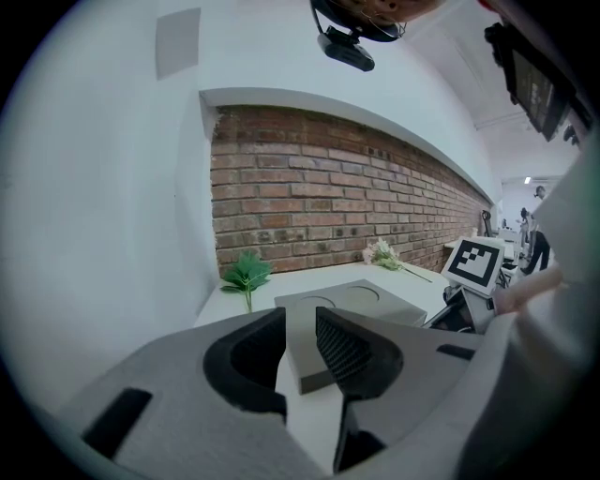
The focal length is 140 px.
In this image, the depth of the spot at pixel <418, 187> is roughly 736 mm.
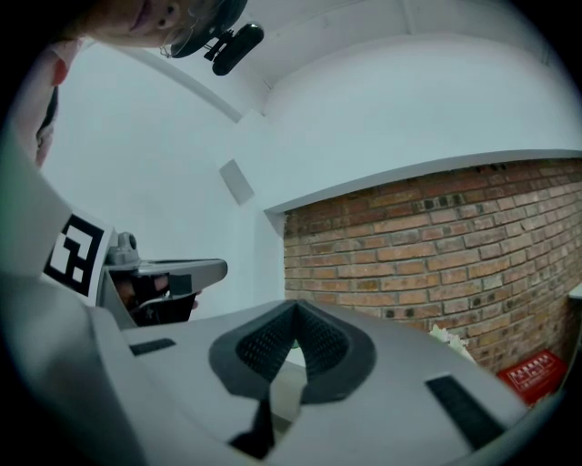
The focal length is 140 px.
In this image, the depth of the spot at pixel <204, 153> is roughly 598 mm.
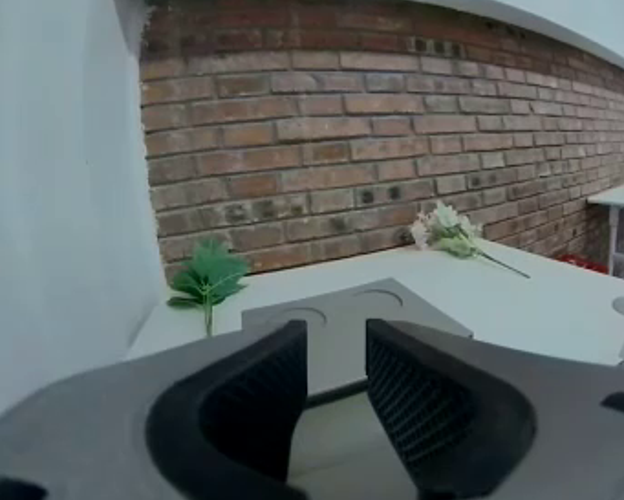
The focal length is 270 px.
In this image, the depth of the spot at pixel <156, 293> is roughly 567 mm.
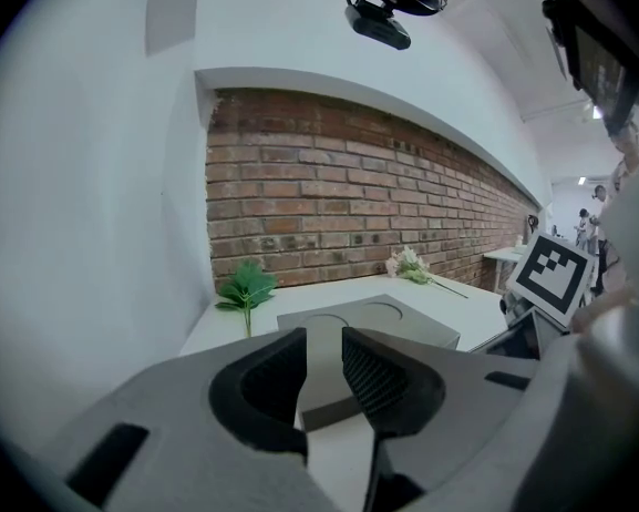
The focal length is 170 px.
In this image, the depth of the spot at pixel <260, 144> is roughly 456 mm.
